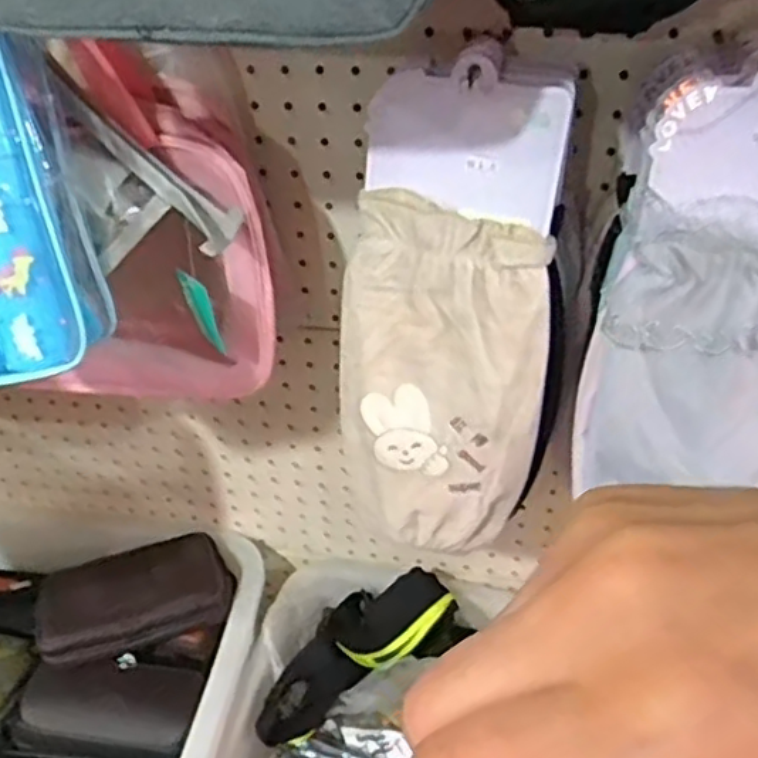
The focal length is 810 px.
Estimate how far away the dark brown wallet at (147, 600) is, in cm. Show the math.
Edge pixels: (34, 631), (233, 576)
True size ≈ 20.8 cm
Size in pixels = sqrt((233 - 34)^2 + (631 - 576)^2) = 206 px
Distance = focal length * true size / size in pixels = 810 * 20.8 / 206 = 81.8 cm
